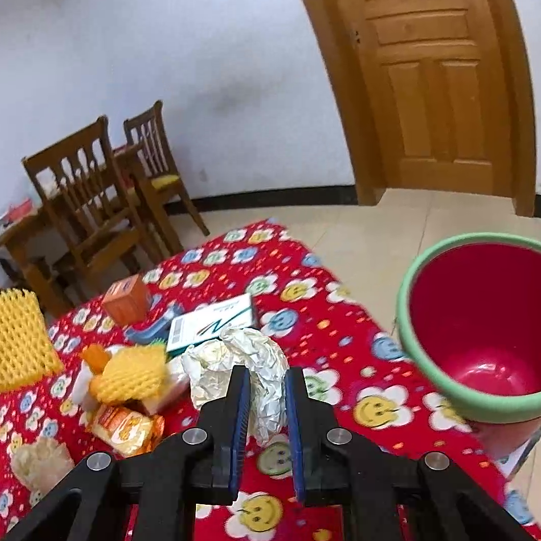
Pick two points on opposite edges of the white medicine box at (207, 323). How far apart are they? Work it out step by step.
Physical size ≈ 9.0 cm
Edges: (167, 339), (252, 307)
Size in pixels = sqrt((252 - 167)^2 + (339 - 307)^2) = 91 px
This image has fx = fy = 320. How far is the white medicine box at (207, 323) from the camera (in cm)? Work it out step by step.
Distance = focal length * physical size / size in pixels = 320 * 9.0 / 91 = 31.6 cm
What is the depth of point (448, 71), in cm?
107.9
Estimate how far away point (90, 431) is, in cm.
25.1
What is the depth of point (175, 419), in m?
0.243
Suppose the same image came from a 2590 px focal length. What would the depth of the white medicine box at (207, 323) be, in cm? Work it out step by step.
Distance = focal length * physical size / size in pixels = 2590 * 9.0 / 91 = 256.2 cm
